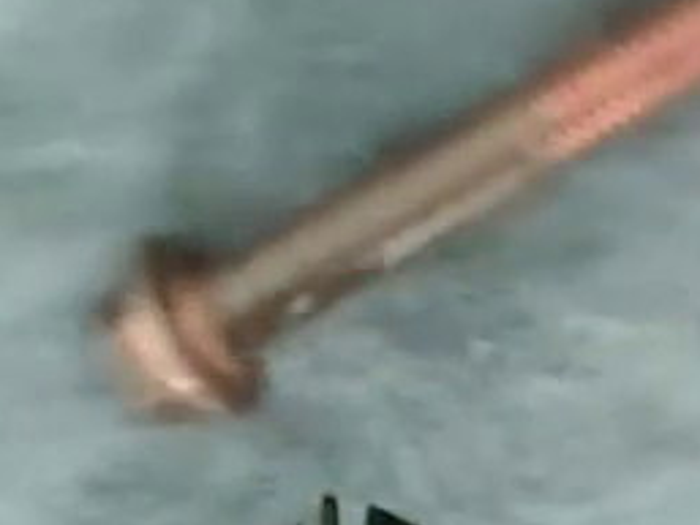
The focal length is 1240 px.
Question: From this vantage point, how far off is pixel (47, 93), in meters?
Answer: About 0.125 m.

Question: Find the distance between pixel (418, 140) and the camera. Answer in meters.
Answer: About 0.122 m.

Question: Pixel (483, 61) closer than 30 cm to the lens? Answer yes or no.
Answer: Yes.

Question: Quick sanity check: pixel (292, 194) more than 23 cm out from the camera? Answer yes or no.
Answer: No.

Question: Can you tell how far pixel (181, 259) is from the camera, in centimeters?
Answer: About 13.2 cm.

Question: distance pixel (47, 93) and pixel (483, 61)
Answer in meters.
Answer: About 0.042 m.

